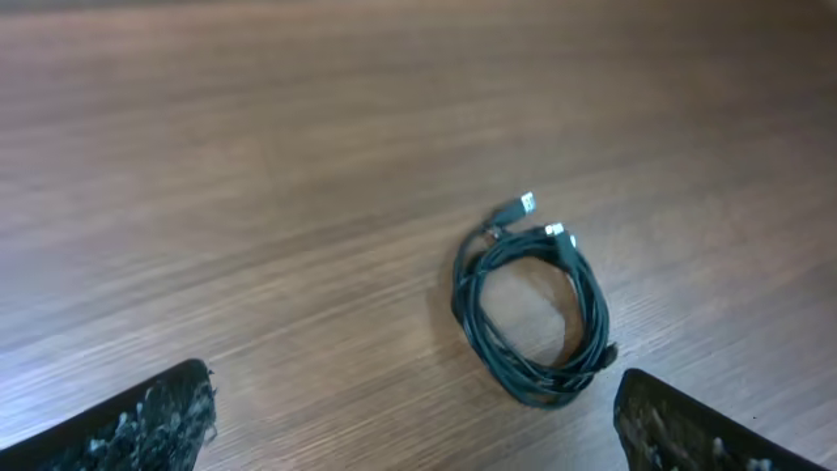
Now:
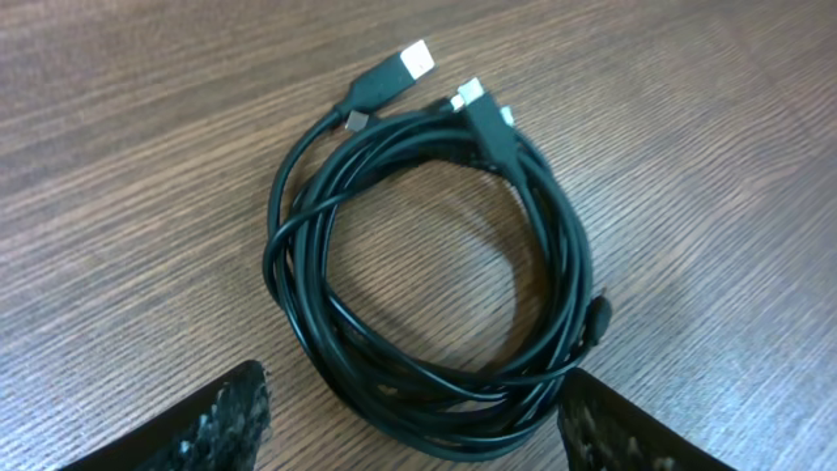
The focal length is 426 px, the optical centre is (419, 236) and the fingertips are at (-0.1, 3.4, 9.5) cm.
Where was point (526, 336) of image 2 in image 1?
[571, 354]
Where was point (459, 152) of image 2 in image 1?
[547, 256]
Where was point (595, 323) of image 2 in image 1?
[608, 357]
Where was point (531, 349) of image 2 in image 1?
[572, 361]
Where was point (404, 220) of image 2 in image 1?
[511, 284]
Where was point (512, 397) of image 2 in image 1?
[560, 383]
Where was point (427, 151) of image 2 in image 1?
[531, 252]
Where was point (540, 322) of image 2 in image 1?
[578, 349]
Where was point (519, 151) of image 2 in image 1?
[577, 261]
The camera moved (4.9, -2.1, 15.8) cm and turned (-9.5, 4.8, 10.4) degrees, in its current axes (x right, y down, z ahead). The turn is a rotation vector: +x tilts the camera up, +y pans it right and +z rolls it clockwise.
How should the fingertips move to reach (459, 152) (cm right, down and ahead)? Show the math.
In image 1: (547, 256)
Lens distortion: small
Without the rotation = (547, 256) rotated by (9.5, -4.8, -10.4) degrees = (505, 166)
Shift in x = 505 - 459 = 46 px
Pixels from centre = 505 - 419 = 86 px
Depth = (focal length · move right - pixels from centre · move ahead) / shift = (426 · 4.9 - 86 · 15.8) / 46 = (2087.4 - 1358.8) / 46 = 728.6 / 46 = 15.8 cm
Right of the camera = (x - centre x) · depth / focal length = (459 - 419) · 15.8 / 426 = 1.5 cm
Down from the camera = (y - centre y) · depth / focal length = (152 - 236) · 15.8 / 426 = -3.1 cm
From the fingertips = (right, down, depth) - fingertips = (1.5, -3.1, 15.8) - (-0.1, 3.4, 9.5) = (1.6, -6.5, 6.3) cm
Would the fingertips close on that exact spot? no
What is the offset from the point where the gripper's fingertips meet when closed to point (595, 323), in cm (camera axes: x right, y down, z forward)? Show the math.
In image 1: (608, 357)
Lens distortion: small
Without the rotation = (608, 357) rotated by (9.5, -4.8, -10.4) degrees = (574, 251)
Shift in y = 251 - 323 = -72 px
Pixels from centre = 251 - 236 = 15 px
Depth = (focal length · move down - pixels from centre · move ahead) / shift = (426 · (-2.1) - 15 · 15.8) / (-72) = (-894.6 - 237) / (-72) = -1131.6 / (-72) = 15.7 cm
Right of the camera = (x - centre x) · depth / focal length = (595 - 419) · 15.7 / 426 = 6.5 cm
Down from the camera = (y - centre y) · depth / focal length = (323 - 236) · 15.7 / 426 = 3.2 cm
From the fingertips = (right, down, depth) - fingertips = (6.5, 3.2, 15.7) - (-0.1, 3.4, 9.5) = (6.6, -0.2, 6.2) cm
Would the fingertips close on that exact spot? no
